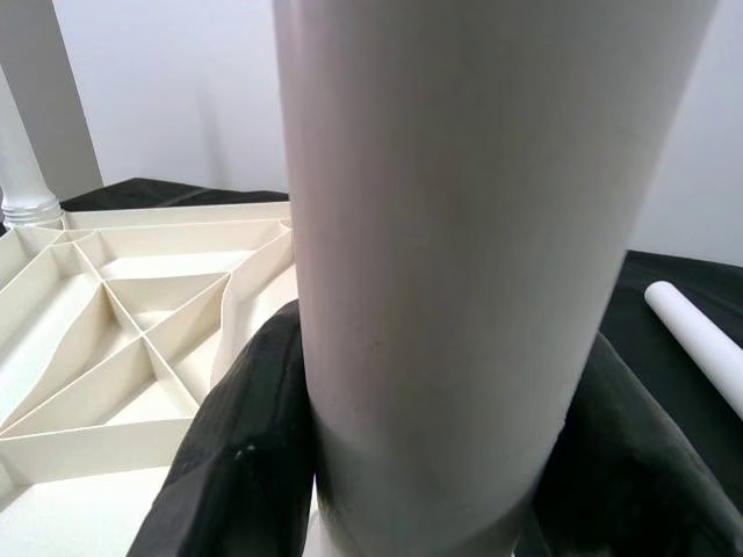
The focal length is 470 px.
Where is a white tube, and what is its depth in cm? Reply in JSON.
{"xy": [718, 356], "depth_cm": 29.8}
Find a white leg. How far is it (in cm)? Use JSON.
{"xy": [29, 203], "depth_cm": 45.7}
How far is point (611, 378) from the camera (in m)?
0.062
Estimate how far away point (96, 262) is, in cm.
41.8
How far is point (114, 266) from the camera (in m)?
0.428
